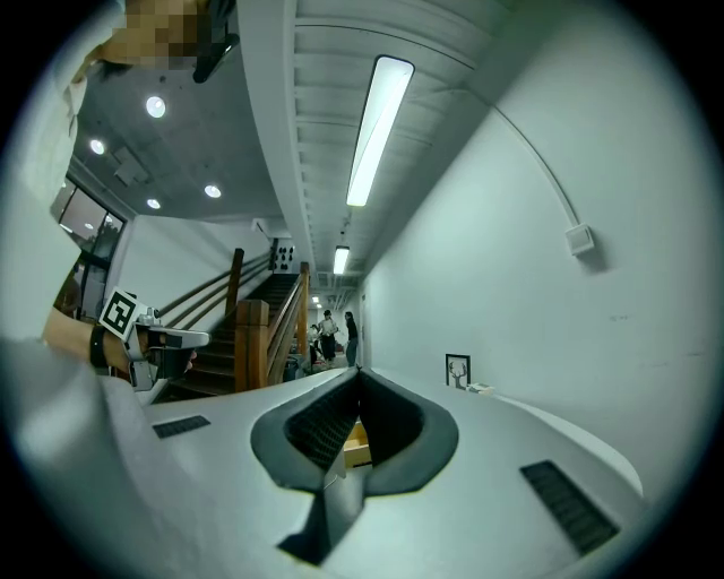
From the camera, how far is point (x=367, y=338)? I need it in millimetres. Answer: Around 3387 mm
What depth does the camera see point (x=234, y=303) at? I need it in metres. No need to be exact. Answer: Around 2.72 m
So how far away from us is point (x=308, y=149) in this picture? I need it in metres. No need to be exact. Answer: Around 1.23 m
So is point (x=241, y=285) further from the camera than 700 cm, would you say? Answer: No
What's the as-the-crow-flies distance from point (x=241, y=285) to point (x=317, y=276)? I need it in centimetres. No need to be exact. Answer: Around 171 cm
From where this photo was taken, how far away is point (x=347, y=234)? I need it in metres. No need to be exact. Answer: Around 2.65 m
